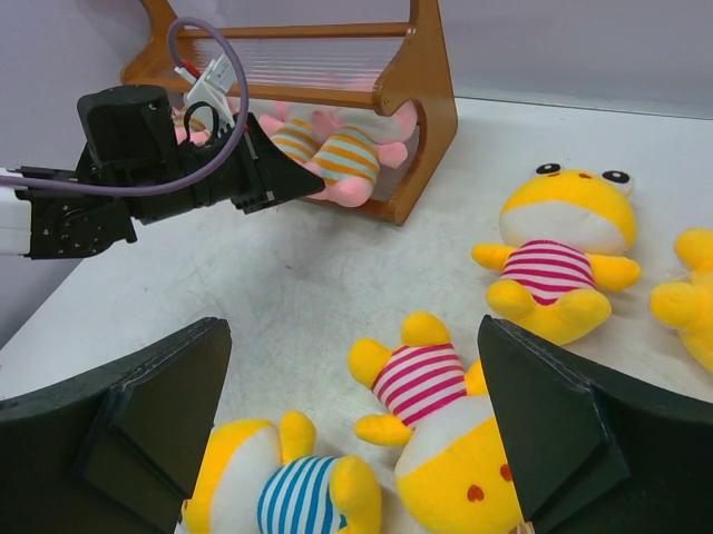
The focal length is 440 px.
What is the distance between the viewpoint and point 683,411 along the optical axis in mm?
70

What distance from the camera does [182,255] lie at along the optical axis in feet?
2.160

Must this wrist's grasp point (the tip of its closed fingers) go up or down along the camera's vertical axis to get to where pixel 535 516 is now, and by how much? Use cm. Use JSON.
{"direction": "down", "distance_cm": 4.3}

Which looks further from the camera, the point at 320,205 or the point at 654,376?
the point at 320,205

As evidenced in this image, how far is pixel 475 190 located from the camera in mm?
546

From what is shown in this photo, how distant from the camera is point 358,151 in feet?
1.706

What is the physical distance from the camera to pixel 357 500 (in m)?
0.320

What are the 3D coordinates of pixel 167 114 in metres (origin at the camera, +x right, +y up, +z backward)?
(-0.156, 0.127, -0.365)

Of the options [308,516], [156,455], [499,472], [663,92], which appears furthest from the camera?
[663,92]

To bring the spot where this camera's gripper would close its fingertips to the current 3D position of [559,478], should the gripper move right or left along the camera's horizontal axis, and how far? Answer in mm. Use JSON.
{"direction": "right", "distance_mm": 47}

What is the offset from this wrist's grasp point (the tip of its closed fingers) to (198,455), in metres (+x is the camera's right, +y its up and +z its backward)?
(-0.041, -0.035, 0.026)

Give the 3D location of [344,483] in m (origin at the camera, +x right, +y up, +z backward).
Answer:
(-0.007, -0.158, -0.317)

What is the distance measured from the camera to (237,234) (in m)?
0.645

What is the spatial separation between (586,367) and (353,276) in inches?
17.31

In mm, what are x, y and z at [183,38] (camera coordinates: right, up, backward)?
(-286, 381, -727)

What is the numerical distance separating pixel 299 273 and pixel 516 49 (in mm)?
421

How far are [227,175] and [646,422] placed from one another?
40.7cm

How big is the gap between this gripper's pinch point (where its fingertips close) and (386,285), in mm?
363

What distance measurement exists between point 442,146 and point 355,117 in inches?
5.15

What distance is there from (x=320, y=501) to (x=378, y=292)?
238mm

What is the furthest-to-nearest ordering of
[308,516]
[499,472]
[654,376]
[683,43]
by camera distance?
[683,43], [654,376], [308,516], [499,472]

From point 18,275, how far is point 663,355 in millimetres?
863

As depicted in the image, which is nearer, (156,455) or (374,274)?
(156,455)

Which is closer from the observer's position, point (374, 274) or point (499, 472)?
point (499, 472)

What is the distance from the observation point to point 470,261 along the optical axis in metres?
0.491

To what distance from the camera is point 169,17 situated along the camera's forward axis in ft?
2.325

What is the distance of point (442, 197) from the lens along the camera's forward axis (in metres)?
0.557
